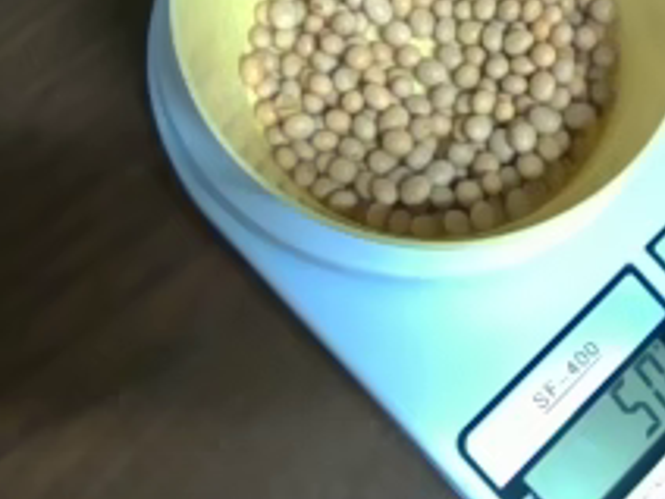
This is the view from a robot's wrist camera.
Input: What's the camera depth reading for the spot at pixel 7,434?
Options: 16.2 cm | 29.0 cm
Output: 29.0 cm
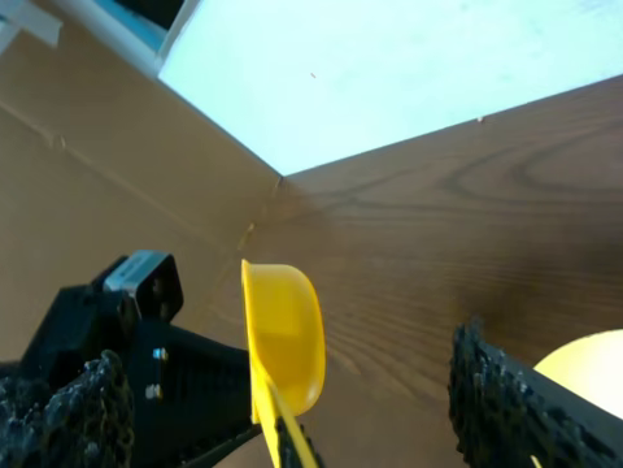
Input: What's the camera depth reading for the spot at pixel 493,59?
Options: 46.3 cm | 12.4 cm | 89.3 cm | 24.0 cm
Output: 46.3 cm
